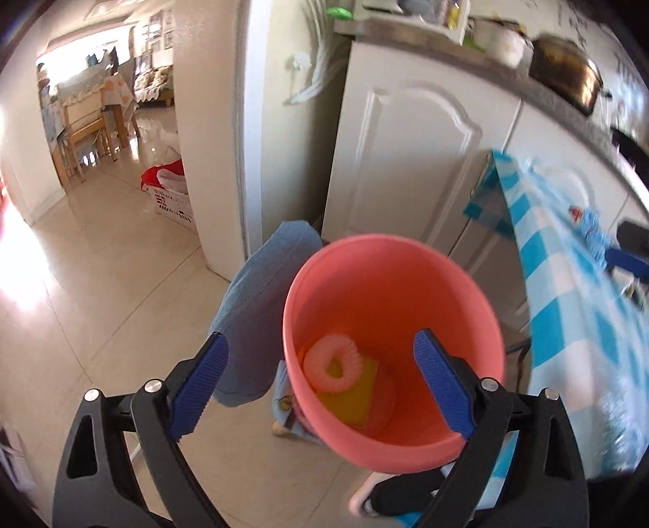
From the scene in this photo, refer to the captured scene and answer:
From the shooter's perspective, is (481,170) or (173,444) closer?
(173,444)

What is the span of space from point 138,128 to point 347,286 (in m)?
2.77

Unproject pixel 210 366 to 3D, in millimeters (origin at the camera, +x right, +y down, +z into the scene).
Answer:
(-45, 41, 88)

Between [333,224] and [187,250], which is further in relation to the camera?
[187,250]

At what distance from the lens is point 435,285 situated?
0.875 feet

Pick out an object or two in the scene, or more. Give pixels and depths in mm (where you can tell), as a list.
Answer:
- white foam net roll (333, 362)
- salmon-red bucket (389, 438)
- white basket (170, 195): 886 mm

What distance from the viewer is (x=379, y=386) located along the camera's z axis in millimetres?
345

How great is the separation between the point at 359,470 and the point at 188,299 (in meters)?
0.73

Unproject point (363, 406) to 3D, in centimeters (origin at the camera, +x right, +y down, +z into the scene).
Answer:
(6.0, 19.9, 30.7)

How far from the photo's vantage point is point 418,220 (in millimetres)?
636

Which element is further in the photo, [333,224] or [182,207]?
[182,207]

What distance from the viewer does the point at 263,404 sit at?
0.56 metres

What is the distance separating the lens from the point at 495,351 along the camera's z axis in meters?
0.18

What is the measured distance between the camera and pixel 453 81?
0.36m

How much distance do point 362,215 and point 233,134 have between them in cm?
44.5

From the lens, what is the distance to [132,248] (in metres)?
0.86

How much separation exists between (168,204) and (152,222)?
0.501ft

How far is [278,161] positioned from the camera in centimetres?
57.0
